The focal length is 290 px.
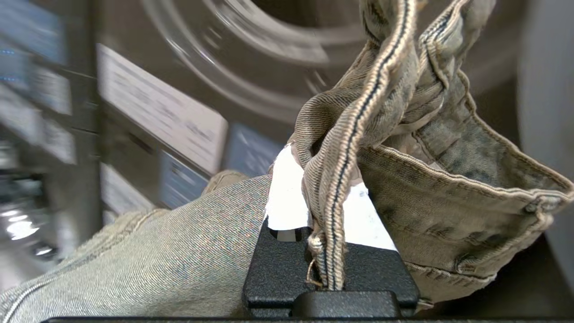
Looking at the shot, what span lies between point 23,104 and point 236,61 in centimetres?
69.9

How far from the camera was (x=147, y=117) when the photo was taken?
47.2cm

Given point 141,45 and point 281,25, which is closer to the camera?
point 281,25

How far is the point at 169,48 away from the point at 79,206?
639 mm

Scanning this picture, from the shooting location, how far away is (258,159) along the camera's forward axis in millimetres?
375

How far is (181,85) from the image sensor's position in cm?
40.4

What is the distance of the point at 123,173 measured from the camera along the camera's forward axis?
0.582 metres

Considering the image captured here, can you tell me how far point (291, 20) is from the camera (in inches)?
12.58

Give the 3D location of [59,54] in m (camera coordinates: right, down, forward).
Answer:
(-0.454, -0.212, 0.576)

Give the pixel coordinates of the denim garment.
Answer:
(403, 180)

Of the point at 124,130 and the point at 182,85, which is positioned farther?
the point at 124,130

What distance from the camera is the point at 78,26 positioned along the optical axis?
0.532 meters

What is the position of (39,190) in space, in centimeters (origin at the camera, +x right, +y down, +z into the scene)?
(-77.3, 9.2, 89.7)

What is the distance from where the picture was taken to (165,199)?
0.525 metres

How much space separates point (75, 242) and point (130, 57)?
727mm

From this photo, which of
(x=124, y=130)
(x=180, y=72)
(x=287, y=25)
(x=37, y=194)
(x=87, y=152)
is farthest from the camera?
(x=37, y=194)

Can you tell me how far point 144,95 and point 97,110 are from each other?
0.254 m

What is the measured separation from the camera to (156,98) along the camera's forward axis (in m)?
0.442
